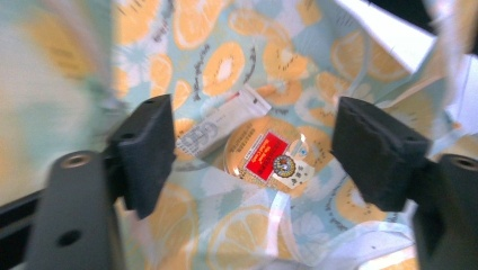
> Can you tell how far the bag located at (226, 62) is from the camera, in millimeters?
215 millimeters.
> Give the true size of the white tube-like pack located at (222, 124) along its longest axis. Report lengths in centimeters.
8.9 centimeters.
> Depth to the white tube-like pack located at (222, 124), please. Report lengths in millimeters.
210 millimeters.
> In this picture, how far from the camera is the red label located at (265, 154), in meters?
0.198 meters.
